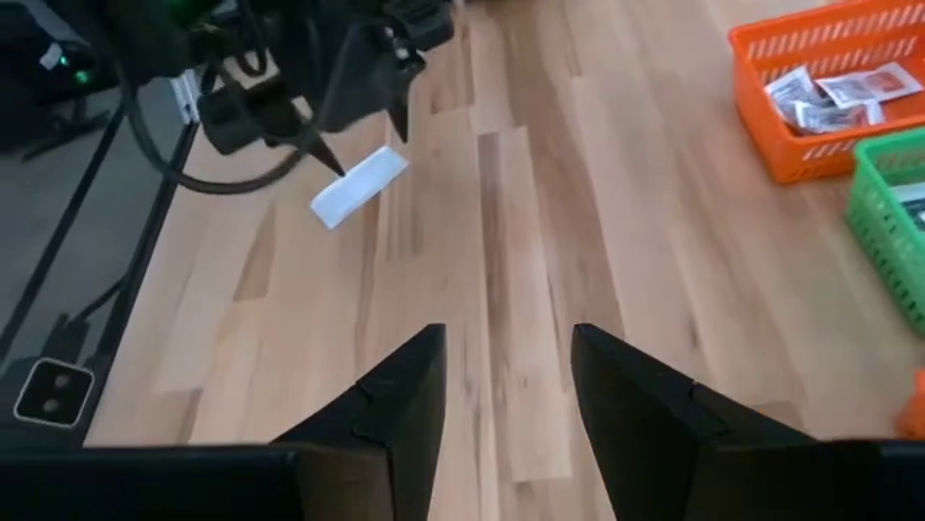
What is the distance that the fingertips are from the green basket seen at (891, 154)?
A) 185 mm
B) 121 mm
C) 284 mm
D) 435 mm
C
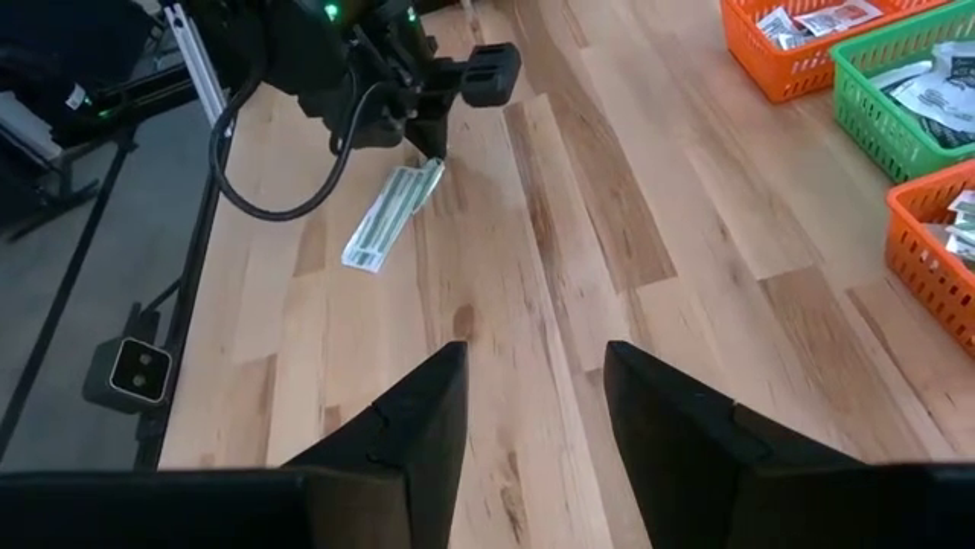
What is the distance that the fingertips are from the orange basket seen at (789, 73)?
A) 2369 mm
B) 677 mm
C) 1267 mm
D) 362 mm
D
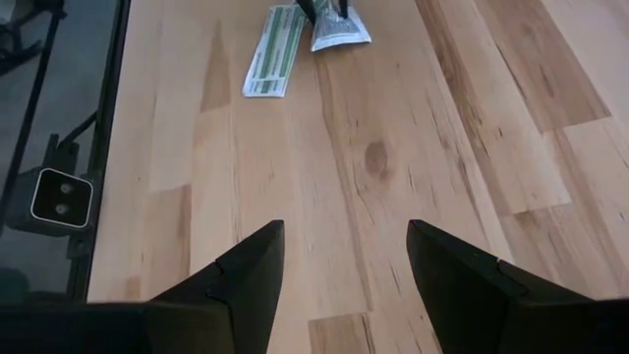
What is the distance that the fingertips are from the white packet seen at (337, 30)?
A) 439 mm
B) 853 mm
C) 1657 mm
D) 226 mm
D
